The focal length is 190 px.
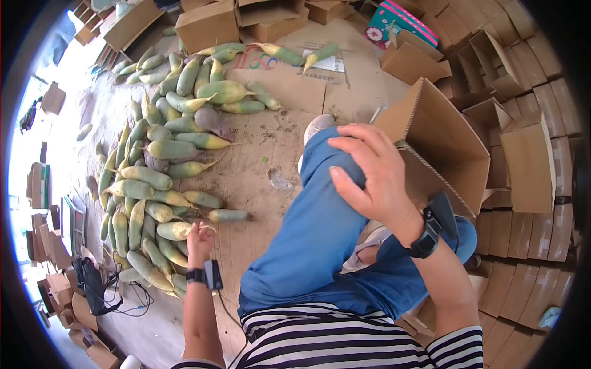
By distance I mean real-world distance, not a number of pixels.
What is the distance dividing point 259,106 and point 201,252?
0.532m

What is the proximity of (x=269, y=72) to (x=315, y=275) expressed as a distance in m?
0.725

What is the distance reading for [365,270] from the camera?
453 mm

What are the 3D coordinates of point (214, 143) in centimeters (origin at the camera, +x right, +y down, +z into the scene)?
(-29.8, -15.6, 62.0)

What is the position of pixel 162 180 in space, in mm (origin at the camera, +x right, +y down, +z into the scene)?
(-453, -23, 515)

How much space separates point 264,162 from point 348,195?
1.689 feet

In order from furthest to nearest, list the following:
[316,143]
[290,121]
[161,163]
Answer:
[290,121] → [161,163] → [316,143]

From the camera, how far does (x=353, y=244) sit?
0.923ft

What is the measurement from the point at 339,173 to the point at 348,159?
0.074ft

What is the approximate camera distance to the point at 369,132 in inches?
8.39

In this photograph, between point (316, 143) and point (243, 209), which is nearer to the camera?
point (316, 143)

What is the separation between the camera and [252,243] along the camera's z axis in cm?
65.2

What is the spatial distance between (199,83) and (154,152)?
1.058ft

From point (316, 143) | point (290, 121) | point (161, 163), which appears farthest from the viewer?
point (290, 121)

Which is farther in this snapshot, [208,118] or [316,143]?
[208,118]

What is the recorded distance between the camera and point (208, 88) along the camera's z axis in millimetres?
530

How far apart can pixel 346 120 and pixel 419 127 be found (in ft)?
1.023

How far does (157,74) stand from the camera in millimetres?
600

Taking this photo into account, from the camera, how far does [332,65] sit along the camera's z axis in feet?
2.414

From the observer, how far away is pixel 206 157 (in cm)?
65.9

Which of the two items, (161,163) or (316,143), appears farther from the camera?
(161,163)

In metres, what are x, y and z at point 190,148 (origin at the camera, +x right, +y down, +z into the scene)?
(-0.366, -0.131, 0.559)

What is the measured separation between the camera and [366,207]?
208mm
